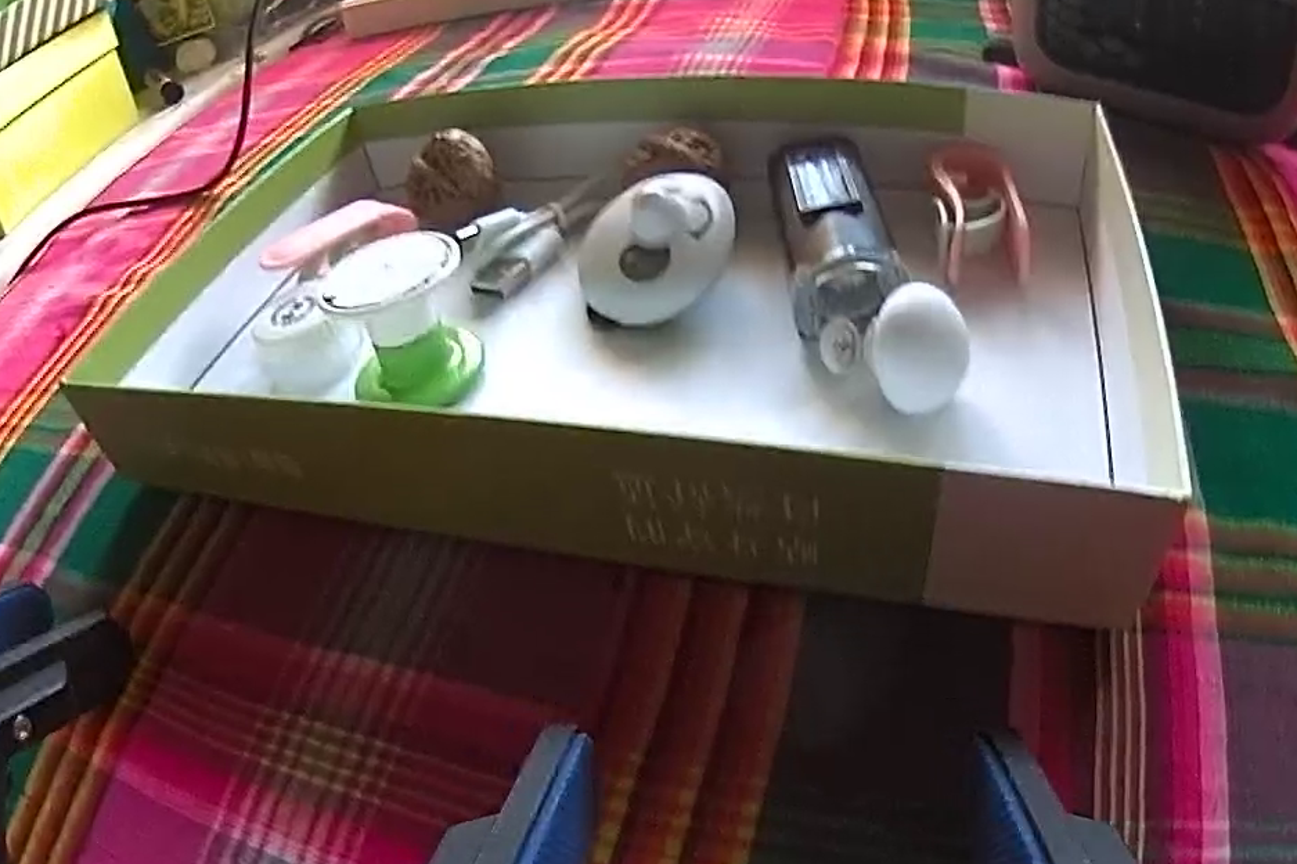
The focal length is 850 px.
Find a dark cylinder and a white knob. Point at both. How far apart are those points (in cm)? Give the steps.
Dark cylinder: pixel (832, 227), depth: about 18.3 cm
White knob: pixel (922, 352), depth: about 16.1 cm
Offset in the image plane: about 3.7 cm
Depth offset = 18.3 - 16.1 = 2.2 cm
Total distance = sqrt(offset in the image plane^2 + depth offset^2) = sqrt(3.7^2 + 2.2^2) = 4.3 cm
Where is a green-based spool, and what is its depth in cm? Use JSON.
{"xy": [407, 310], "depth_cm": 16.7}
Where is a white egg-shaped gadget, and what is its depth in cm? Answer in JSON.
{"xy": [659, 251], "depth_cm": 18.8}
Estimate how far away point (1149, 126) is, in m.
0.27
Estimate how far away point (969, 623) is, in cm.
14.5
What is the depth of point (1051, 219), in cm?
21.9
